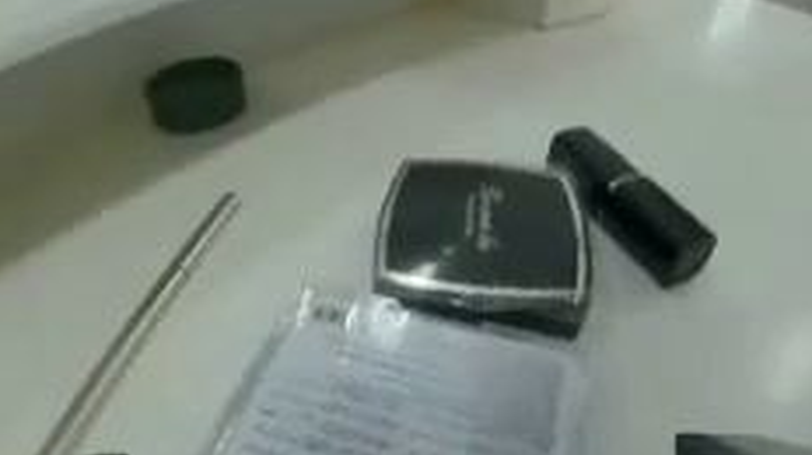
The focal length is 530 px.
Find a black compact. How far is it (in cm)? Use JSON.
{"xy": [484, 243], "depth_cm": 15.7}
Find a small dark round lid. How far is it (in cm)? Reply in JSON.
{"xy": [197, 96], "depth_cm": 23.9}
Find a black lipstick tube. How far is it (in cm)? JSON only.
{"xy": [635, 208], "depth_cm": 17.2}
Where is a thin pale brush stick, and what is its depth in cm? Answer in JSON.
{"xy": [141, 327], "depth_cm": 15.5}
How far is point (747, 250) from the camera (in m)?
0.18
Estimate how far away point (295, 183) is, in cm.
21.3
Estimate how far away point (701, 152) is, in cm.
23.4
